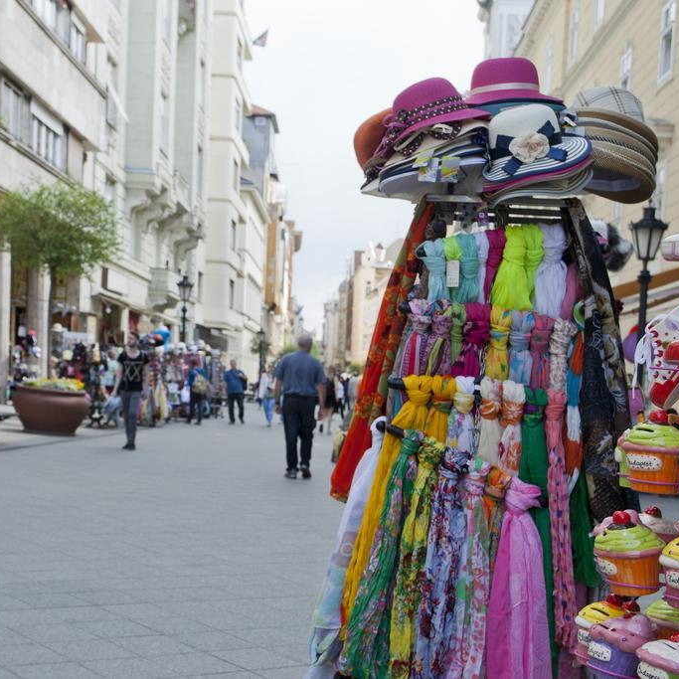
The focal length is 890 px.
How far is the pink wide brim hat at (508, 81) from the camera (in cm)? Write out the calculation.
Endpoints: (466, 101), (561, 99)
True size ≈ 34.8 cm
Size in the image = √((561 − 466)² + (101 − 99)²) = 95 px
Distance from the camera = focal length × true size ÷ size in the image = 890 × 34.8 ÷ 95 = 326.0 cm
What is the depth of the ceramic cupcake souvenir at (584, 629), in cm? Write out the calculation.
Endpoints: (620, 598), (575, 657)
True size ≈ 20.7 cm
Size in the image = √((620 − 575)² + (657 − 598)²) = 74 px
Distance from the camera = focal length × true size ÷ size in the image = 890 × 20.7 ÷ 74 = 249.0 cm
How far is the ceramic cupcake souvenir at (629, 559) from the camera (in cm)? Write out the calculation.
Endpoints: (629, 510), (629, 597)
True size ≈ 23.2 cm
Size in the image = 597 − 510 = 87 px
Distance from the camera = focal length × true size ÷ size in the image = 890 × 23.2 ÷ 87 = 237.3 cm
